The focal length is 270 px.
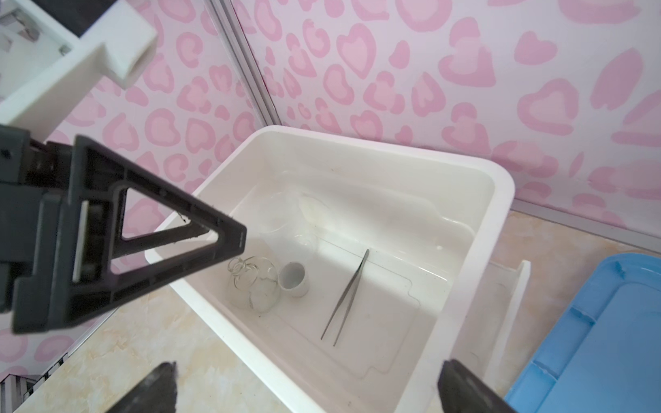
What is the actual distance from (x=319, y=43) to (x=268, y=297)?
0.409 meters

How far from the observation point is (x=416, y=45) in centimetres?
38.9

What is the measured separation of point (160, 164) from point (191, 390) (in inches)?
16.52

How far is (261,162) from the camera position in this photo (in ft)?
1.329

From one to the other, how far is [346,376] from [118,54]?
346 millimetres

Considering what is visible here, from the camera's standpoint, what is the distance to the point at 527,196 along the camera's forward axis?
0.430 meters

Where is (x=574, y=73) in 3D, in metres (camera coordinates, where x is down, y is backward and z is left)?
(-0.127, -0.311, -0.248)

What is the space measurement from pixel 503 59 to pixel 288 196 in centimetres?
31.9

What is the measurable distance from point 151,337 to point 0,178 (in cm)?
44.4

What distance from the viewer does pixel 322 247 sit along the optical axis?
1.472ft

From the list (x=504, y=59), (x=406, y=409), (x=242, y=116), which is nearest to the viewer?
(x=406, y=409)

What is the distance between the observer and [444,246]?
33.4 centimetres

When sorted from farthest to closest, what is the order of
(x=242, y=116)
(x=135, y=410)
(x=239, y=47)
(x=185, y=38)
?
(x=242, y=116) > (x=239, y=47) > (x=185, y=38) > (x=135, y=410)

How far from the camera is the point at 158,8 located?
0.483 m

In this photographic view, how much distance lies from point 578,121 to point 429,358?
0.325 meters

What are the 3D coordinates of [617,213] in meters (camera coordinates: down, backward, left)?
(0.010, -0.370, -0.352)

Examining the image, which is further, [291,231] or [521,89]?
[291,231]

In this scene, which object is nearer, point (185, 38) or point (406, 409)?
point (406, 409)

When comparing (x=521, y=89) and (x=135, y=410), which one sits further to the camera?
(x=521, y=89)

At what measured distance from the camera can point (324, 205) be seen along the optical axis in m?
0.437

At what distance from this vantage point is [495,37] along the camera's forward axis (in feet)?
1.090

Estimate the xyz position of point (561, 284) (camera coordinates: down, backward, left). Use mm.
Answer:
(85, -332, -262)

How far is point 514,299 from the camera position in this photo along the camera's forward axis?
0.191m
